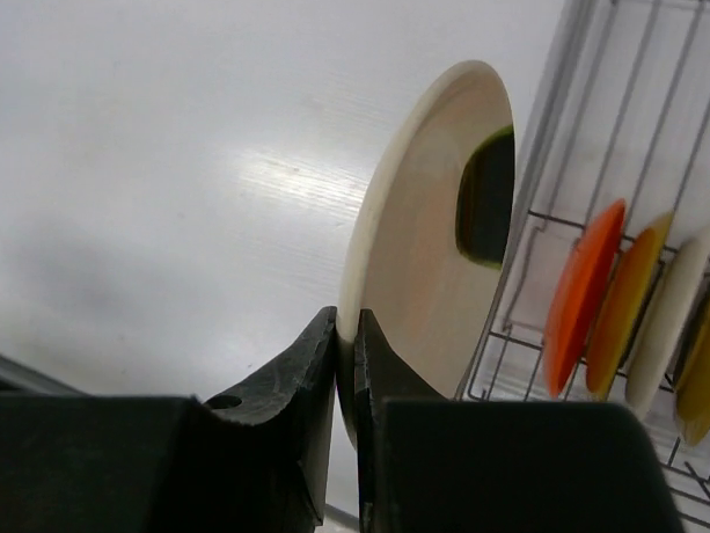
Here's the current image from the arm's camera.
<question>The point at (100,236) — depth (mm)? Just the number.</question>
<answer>523</answer>
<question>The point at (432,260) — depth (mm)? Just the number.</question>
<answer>209</answer>
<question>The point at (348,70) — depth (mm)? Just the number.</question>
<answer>436</answer>
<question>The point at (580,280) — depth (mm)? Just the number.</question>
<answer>270</answer>
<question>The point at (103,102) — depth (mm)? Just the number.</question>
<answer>510</answer>
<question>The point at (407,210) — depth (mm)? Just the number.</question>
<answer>182</answer>
